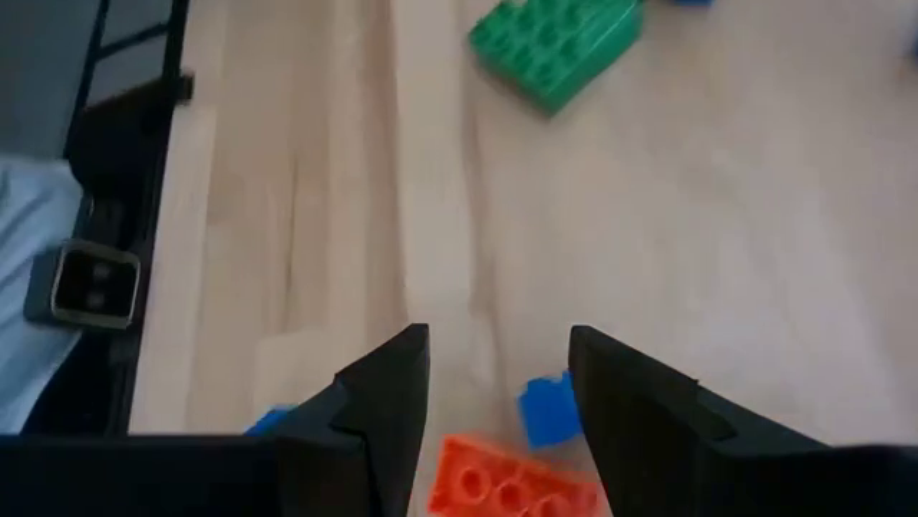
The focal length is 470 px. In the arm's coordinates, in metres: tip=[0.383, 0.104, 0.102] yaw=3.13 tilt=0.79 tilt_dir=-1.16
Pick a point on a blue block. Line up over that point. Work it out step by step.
Blue block: at (545, 410)
Going straight down, the gripper lands at: (577, 380)
Gap right in the picture ≈ -0.008 m
Gap up in the picture ≈ -0.013 m
Picture right, in the arm's axes = (cos(yaw), sin(yaw)) = (cos(3.13), sin(3.13)) = (-1.000, 0.012)
Picture up, in the arm's axes = (-sin(yaw), cos(yaw)) = (-0.012, -1.000)
Move = gap right × picture right + gap up × picture up = -0.008 × (-1.000, 0.012) + (-0.013) × (-0.012, -1.000) = (0.008, 0.013) m
New position = tip + move = (0.383, 0.104) + (0.008, 0.013) = (0.391, 0.117) m
Length of the move = √(0.008² + 0.013²) = 0.015 m
Lined up before the move (within 0.02 m)? 0.015 < 0.02, so yes
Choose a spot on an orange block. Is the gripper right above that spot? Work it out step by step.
Orange block: at (505, 478)
Going straight down, the gripper lands at: (577, 380)
Gap right in the picture ≈ -0.022 m
Gap up in the picture ≈ -0.036 m
Picture right, in the arm's axes = (cos(yaw), sin(yaw)) = (cos(3.13), sin(3.13)) = (-1.000, 0.012)
Picture up, in the arm's axes = (-sin(yaw), cos(yaw)) = (-0.012, -1.000)
Move = gap right × picture right + gap up × picture up = -0.022 × (-1.000, 0.012) + (-0.036) × (-0.012, -1.000) = (0.022, 0.036) m
New position = tip + move = (0.383, 0.104) + (0.022, 0.036) = (0.405, 0.140) m
Length of the move = √(0.022² + 0.036²) = 0.042 m
Lined up (within 0.02 m)? 0.042 ≥ 0.02, so no
